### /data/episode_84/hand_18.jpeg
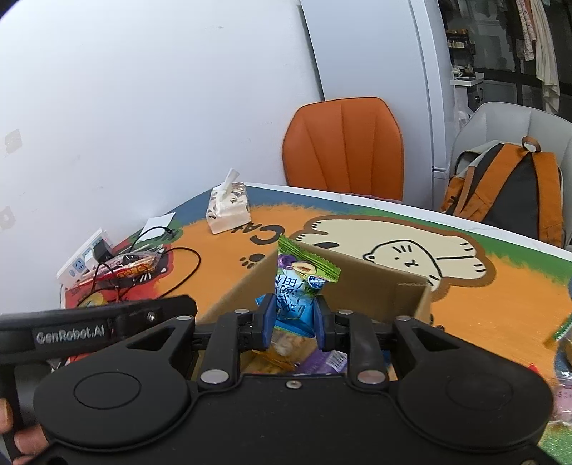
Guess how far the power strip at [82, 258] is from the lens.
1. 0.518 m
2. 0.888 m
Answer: 1.
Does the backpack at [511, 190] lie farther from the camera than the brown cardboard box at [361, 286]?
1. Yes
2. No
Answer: 1.
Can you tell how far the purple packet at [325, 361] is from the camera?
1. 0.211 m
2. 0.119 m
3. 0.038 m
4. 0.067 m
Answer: 1.
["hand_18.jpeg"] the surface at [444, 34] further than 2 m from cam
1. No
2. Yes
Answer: 1.
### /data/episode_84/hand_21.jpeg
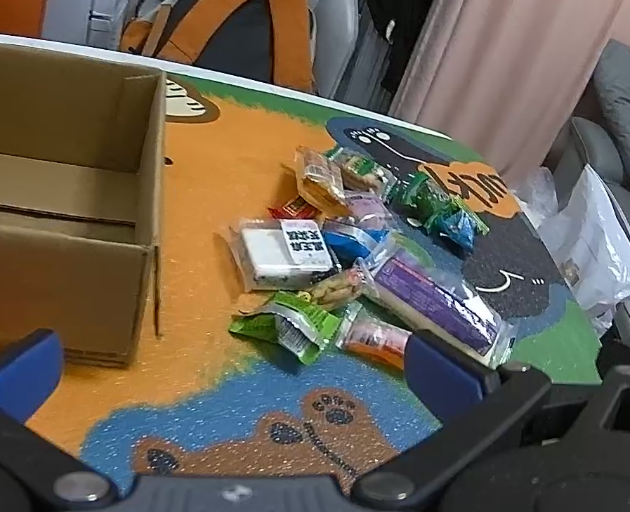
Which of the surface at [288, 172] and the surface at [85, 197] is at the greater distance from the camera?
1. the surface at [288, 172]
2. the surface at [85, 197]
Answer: 1.
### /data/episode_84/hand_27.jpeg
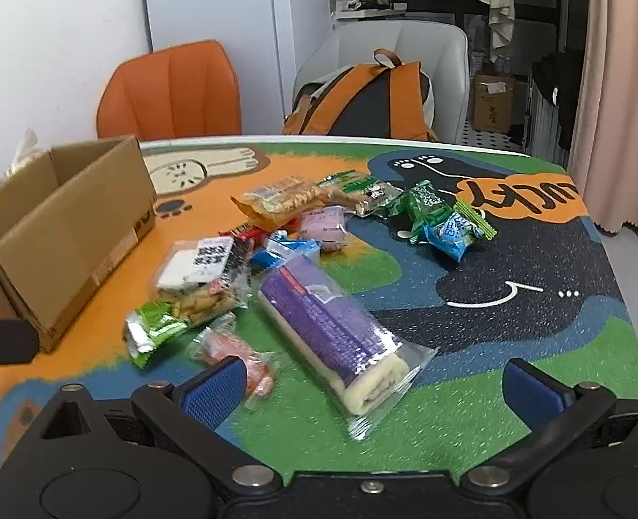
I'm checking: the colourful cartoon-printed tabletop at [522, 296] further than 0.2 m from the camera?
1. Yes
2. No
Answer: 1.
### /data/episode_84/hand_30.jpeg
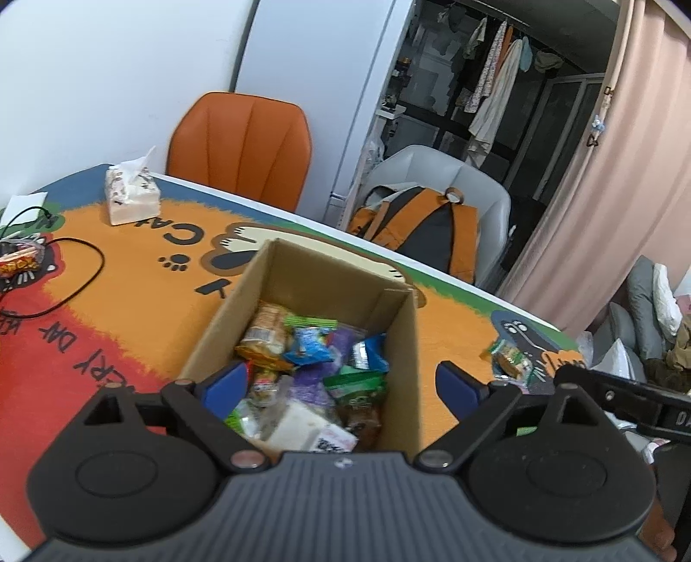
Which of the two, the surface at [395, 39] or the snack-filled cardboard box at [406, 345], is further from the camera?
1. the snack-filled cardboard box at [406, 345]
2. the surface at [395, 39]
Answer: 2.
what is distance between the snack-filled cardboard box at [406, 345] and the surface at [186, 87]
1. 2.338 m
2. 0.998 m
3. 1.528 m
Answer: 2.
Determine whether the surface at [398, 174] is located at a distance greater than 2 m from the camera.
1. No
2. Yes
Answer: 1.
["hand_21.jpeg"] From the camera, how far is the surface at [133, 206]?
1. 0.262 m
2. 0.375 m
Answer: 2.
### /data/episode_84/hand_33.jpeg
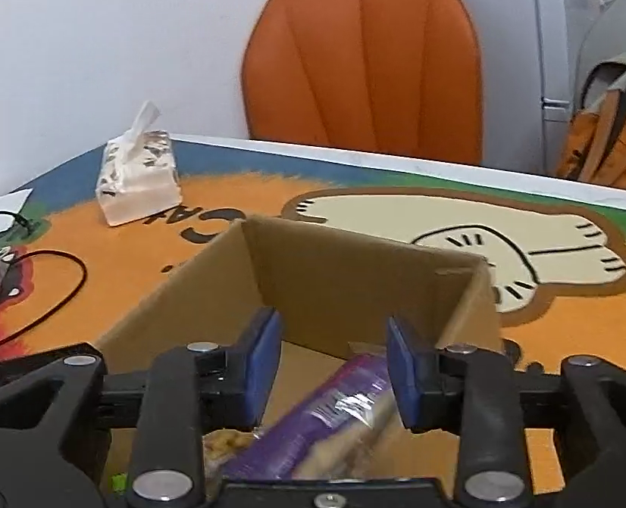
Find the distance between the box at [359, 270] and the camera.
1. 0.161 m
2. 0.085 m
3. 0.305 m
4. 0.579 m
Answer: 3.
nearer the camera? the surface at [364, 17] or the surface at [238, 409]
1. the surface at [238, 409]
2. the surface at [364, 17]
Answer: 1.
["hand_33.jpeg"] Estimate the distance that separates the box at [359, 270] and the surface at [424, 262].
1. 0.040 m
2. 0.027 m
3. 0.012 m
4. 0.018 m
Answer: 1.
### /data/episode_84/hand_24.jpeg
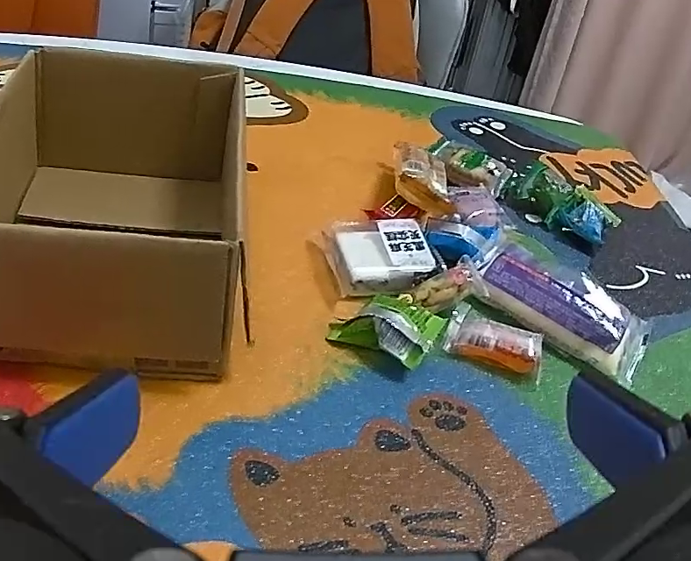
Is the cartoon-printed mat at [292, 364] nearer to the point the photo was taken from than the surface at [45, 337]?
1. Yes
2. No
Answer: 2.
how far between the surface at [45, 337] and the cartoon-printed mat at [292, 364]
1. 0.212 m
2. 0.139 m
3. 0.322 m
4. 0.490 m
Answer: 2.
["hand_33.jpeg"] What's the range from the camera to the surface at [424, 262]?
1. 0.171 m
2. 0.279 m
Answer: 2.
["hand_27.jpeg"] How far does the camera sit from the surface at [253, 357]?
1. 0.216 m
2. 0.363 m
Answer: 1.
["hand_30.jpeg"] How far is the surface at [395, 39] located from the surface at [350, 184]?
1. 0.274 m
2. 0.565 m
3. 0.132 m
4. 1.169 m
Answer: 2.
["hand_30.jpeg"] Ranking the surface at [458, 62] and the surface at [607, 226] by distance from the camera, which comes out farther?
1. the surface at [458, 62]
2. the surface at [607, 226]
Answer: 1.
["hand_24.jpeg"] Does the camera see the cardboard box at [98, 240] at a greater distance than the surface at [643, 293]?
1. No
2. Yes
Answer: 1.
